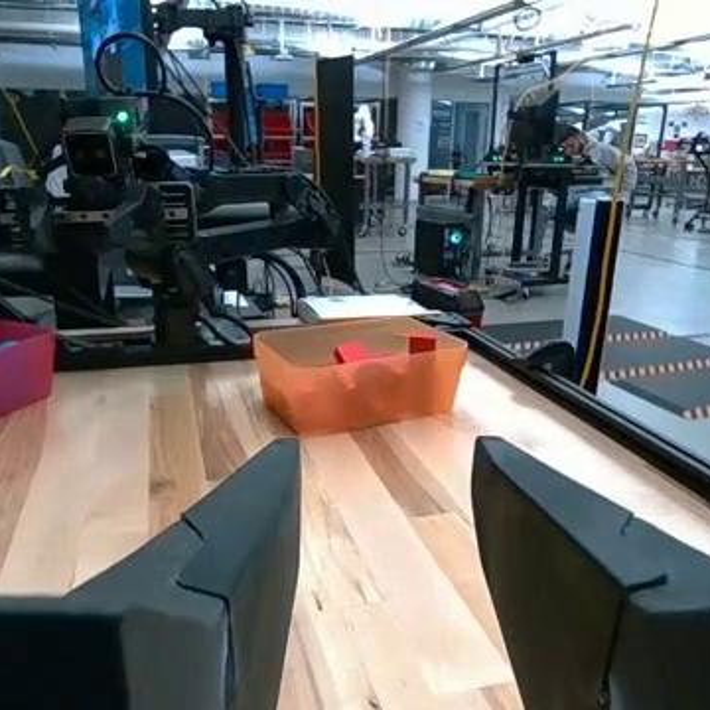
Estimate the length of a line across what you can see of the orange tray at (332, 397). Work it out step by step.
Physical span: about 19.5 cm
Edges: (262, 385), (462, 365)
Span in pixels = sqrt((462 - 262)^2 + (385 - 365)^2) = 201 px
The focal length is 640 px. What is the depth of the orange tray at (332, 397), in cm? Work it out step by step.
Distance from the camera = focal length * physical span / span in pixels = 640 * 19.5 / 201 = 62.1 cm
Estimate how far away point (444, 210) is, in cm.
456.5
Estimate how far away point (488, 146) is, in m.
4.718
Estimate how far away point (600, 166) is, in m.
4.435
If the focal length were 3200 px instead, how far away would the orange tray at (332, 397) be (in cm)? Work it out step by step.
Distance from the camera = focal length * physical span / span in pixels = 3200 * 19.5 / 201 = 310.4 cm
